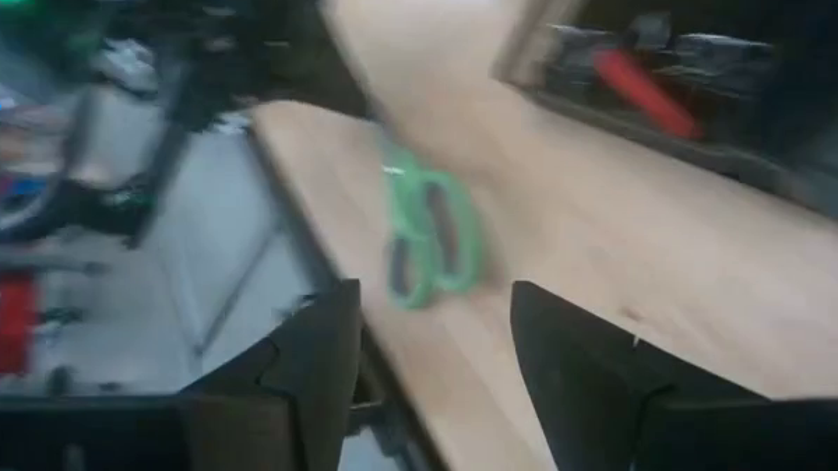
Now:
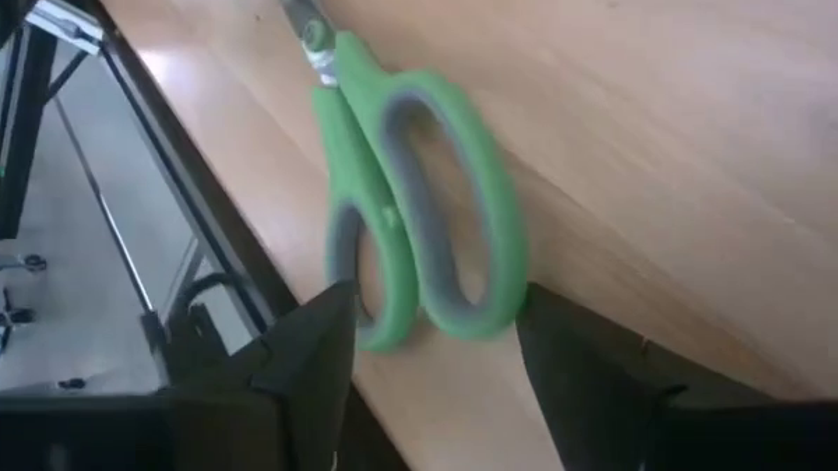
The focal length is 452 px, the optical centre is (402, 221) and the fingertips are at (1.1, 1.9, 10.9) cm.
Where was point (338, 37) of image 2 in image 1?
[402, 151]
